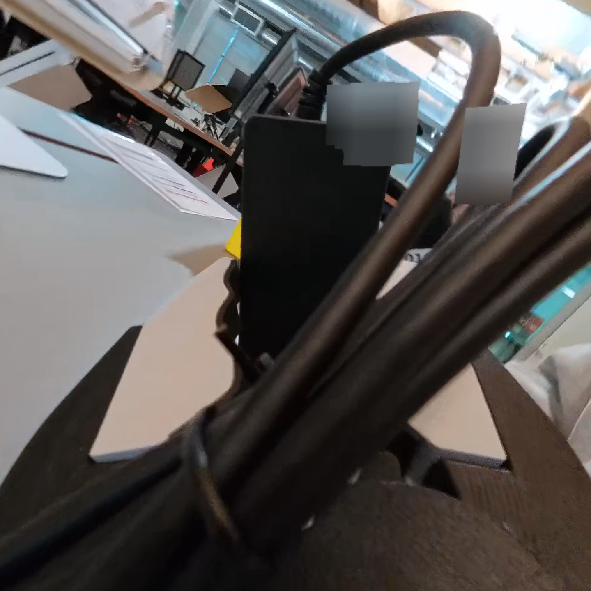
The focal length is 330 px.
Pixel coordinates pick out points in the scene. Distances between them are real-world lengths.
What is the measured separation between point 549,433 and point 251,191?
0.097 metres

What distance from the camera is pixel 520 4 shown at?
2067mm

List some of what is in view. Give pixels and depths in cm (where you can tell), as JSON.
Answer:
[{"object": "paper sheet", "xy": [164, 180]}, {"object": "black USB hub", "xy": [304, 223], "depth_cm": 10.8}, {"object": "grey table", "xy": [14, 295], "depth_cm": 18.8}, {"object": "yellow bin", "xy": [234, 244]}]

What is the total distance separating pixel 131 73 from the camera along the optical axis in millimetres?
337

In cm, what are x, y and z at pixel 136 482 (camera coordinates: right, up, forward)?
(-2.6, -3.1, 5.7)

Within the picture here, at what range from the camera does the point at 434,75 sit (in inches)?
159.90

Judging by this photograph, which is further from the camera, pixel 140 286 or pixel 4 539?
pixel 140 286

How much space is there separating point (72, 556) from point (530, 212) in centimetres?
8.1

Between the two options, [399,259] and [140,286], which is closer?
[399,259]

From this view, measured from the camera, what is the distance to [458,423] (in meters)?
0.067

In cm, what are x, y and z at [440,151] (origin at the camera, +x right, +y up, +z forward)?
(2.7, 2.6, 5.9)

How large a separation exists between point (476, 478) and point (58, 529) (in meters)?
0.069

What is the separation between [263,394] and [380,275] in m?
0.028

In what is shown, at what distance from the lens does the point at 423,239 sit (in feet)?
0.924

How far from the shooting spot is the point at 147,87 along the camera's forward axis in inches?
14.28

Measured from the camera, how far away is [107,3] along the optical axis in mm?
277

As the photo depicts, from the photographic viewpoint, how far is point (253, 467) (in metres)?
0.051
